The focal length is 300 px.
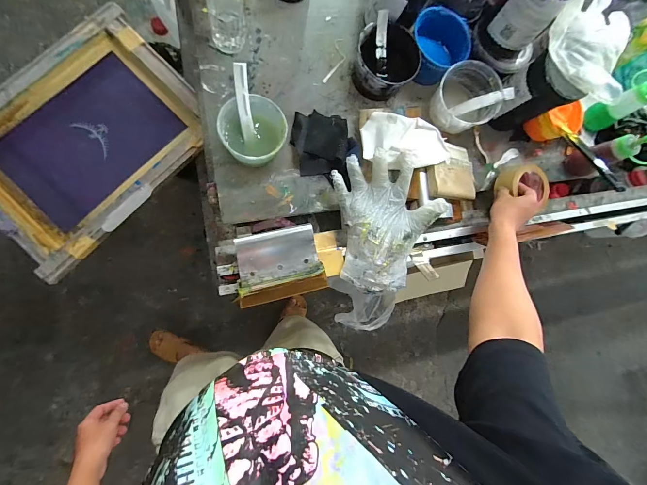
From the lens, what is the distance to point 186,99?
0.662 metres

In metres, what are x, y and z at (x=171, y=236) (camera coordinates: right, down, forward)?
(-0.687, -0.027, 1.364)

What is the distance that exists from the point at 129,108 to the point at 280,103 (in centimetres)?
36.0

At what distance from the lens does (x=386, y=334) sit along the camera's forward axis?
59.75 inches

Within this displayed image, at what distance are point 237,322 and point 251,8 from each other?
1.070 m

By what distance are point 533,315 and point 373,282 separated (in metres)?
0.234

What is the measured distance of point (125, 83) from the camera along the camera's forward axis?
0.689m

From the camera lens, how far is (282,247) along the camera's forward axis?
532mm

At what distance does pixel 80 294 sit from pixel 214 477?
133.6 centimetres

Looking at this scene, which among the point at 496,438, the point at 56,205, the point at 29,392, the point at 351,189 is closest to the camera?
the point at 496,438

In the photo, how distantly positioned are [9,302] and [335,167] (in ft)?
4.797

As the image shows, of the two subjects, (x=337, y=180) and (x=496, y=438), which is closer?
(x=496, y=438)

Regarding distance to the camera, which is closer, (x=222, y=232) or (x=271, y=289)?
(x=271, y=289)

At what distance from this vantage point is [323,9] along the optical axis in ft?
2.175

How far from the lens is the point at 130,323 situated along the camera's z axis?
1284mm

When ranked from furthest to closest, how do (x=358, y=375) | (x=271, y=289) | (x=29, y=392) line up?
1. (x=29, y=392)
2. (x=271, y=289)
3. (x=358, y=375)

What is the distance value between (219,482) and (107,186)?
0.652 m

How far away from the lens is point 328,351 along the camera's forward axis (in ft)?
2.124

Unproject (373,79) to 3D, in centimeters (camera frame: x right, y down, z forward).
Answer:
(9.8, -31.9, 59.2)

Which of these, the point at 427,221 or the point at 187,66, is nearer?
the point at 427,221

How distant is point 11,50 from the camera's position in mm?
1330

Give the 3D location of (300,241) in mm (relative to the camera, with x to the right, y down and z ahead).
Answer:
(-40, -1, 538)

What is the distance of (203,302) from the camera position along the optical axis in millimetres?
1409
